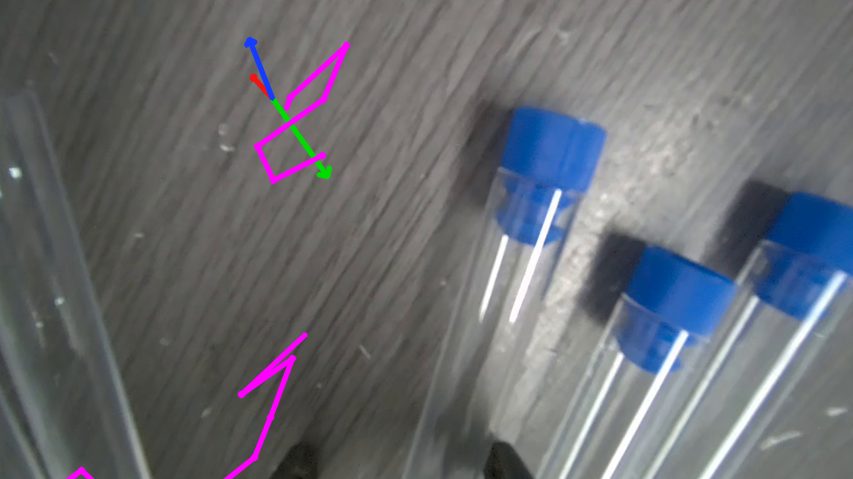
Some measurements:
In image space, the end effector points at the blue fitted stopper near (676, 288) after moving up.
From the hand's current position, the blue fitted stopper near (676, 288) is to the right.
